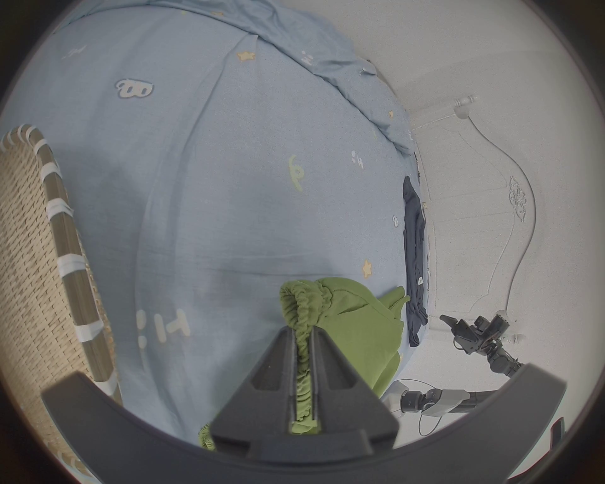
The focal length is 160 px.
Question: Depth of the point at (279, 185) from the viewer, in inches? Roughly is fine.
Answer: 8 in

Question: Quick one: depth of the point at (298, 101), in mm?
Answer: 235 mm

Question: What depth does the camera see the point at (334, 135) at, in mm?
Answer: 290 mm

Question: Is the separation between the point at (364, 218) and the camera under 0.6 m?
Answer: yes

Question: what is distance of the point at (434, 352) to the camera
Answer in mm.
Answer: 584 mm

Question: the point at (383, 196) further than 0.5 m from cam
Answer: no

